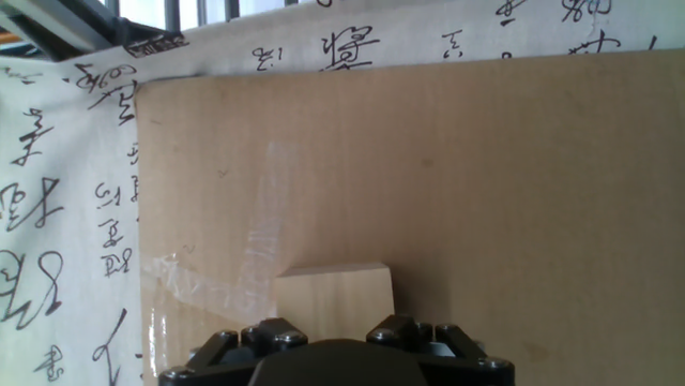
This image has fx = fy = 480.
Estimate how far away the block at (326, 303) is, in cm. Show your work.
Real size ~ 4.9 cm
Edges: (277, 307), (393, 299)
Size in pixels = sqrt((393 - 277)**2 + (307 - 299)**2) = 116 px
Depth = focal length * real size / size in pixels = 480 * 4.9 / 116 = 20.3 cm
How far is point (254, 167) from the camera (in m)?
0.302
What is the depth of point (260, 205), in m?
0.299
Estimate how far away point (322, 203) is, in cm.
30.0
